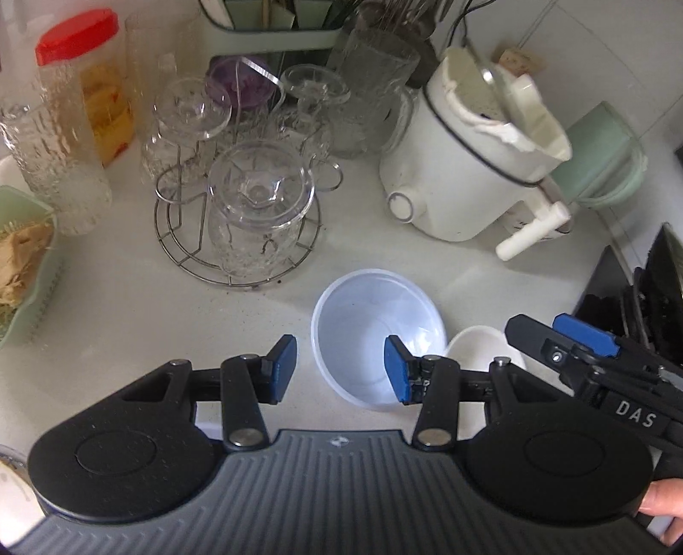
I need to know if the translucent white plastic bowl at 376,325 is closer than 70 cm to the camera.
yes
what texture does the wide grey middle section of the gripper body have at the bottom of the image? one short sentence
It has parallel raised ridges.
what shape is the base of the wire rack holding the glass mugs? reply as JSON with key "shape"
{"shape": "round"}
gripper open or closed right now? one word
Open
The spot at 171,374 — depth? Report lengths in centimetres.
around 8.2 cm
